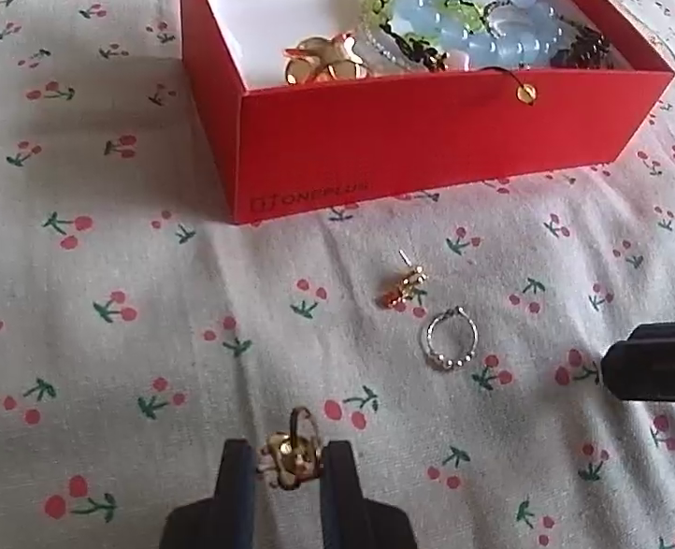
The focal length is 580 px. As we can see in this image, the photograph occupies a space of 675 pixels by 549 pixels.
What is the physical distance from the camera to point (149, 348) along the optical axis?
5.86 inches

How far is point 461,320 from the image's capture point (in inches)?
7.07

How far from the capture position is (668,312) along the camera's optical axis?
0.196m

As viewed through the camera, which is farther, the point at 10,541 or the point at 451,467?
the point at 451,467

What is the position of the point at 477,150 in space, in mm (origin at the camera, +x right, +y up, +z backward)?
(50, 45, -198)

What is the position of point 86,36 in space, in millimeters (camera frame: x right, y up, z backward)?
(-104, 104, -213)

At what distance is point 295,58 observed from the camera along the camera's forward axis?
0.511 ft

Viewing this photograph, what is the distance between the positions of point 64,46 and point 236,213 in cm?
11.5

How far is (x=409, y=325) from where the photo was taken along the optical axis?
17.6 centimetres

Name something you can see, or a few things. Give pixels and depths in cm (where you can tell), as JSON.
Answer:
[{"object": "gold stud", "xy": [402, 285], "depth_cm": 18.2}, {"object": "silver ring", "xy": [445, 340]}, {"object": "gold earring", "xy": [293, 452], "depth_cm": 12.1}, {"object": "red box", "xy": [439, 158], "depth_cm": 19.5}]

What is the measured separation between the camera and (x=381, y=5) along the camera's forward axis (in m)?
0.203

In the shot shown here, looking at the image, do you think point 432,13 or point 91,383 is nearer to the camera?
point 91,383

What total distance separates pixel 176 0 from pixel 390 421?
206 mm

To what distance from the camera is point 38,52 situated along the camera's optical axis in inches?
8.11

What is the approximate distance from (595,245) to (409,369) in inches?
3.74

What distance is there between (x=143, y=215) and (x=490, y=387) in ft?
0.394

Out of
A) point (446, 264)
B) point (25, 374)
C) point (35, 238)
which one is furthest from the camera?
point (446, 264)

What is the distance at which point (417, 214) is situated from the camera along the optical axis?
19.8 cm
